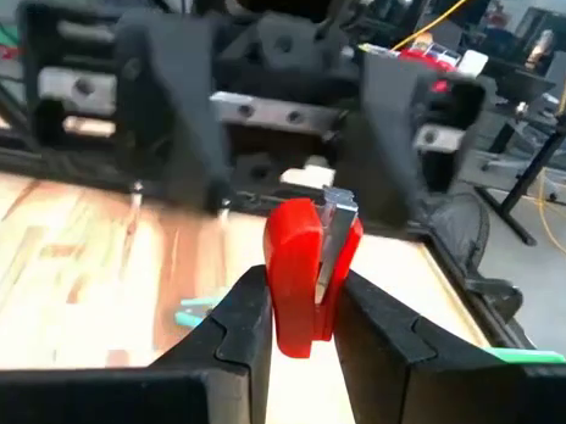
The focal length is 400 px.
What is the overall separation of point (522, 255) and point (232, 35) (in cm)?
309.5

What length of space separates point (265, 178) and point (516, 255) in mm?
3017

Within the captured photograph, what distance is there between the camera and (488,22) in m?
3.647

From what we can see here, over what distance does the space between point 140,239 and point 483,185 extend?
146.27 inches

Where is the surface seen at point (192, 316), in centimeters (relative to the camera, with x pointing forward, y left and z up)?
(35.3, 8.2, -9.4)

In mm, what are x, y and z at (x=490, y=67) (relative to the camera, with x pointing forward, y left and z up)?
(2422, -1260, 878)

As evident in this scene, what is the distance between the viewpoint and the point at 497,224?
304.3 cm

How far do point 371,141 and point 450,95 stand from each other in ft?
0.251

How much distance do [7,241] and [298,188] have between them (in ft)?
1.224

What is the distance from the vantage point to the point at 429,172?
0.187 m

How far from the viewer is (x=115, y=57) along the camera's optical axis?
131 millimetres

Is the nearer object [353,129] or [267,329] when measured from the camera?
[267,329]

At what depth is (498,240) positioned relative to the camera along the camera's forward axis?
9.281ft

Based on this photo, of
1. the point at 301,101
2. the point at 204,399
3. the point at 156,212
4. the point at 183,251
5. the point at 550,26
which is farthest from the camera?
the point at 550,26

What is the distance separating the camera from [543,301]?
2.321 meters

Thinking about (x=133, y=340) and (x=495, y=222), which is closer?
(x=133, y=340)

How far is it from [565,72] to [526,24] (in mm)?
1029

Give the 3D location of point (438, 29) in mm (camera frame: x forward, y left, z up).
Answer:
(2390, -932, 1096)

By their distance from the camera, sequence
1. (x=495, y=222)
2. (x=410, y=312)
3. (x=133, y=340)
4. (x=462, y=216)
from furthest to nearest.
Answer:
1. (x=495, y=222)
2. (x=462, y=216)
3. (x=133, y=340)
4. (x=410, y=312)

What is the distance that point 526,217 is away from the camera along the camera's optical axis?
3.331 metres

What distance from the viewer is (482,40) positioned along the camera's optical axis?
3683 millimetres

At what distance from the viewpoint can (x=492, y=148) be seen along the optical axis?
4.566 meters

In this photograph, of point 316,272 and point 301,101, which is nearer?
point 316,272
